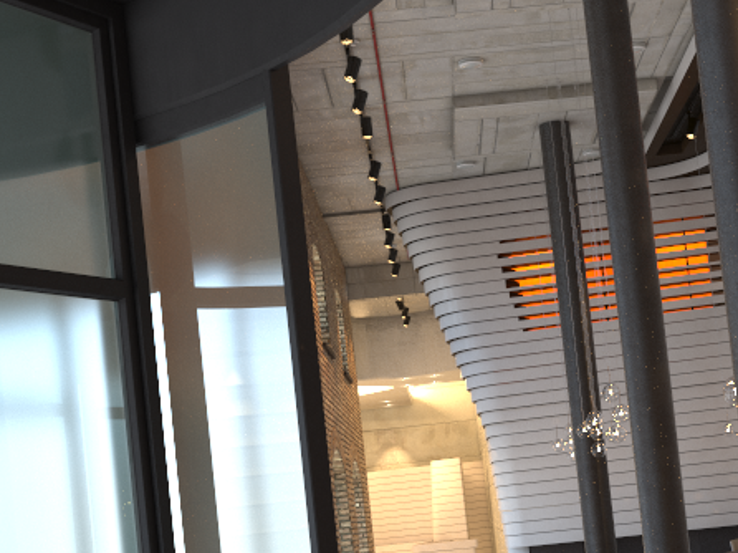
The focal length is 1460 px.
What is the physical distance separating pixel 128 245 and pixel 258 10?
636 millimetres

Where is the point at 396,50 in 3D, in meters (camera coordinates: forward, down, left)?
(15.06, -2.25, -0.29)

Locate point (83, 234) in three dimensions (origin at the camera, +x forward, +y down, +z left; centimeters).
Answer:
(344, -9, 65)

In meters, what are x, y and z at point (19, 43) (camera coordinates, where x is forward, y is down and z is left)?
(3.39, -0.50, 0.76)

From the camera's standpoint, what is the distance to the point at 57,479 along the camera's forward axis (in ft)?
10.6

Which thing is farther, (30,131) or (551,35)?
(551,35)

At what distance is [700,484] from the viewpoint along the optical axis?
19.6m

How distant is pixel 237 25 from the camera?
3.41 metres

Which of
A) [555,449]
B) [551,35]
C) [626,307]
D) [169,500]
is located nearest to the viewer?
[169,500]

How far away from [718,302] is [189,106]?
17098 mm

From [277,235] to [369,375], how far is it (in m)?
29.9

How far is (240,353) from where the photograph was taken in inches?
134

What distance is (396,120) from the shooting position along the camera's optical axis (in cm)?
1756

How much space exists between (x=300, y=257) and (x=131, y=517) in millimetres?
723

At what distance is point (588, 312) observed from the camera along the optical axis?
17315mm

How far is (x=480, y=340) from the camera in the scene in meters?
20.7

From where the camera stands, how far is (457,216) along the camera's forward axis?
68.0 feet

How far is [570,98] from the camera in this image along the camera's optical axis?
1677 cm

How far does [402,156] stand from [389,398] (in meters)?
19.6

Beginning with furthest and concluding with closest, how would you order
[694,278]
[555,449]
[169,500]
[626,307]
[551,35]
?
[694,278]
[555,449]
[551,35]
[626,307]
[169,500]

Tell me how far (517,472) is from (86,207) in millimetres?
17482

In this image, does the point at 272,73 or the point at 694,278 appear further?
the point at 694,278

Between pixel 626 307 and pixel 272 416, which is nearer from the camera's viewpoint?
pixel 272 416
